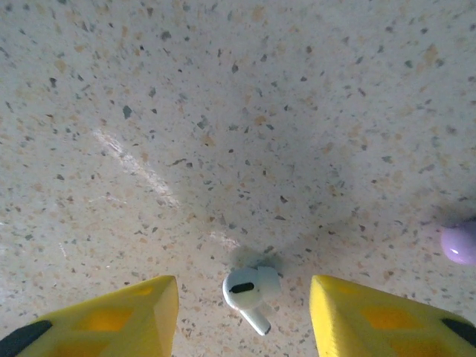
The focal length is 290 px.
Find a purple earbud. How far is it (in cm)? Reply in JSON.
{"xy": [458, 238], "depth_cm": 9.4}
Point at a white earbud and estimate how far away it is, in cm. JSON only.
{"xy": [247, 285], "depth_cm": 11.0}
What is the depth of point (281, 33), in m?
0.088
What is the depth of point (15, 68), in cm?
10.1
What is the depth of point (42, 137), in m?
0.109
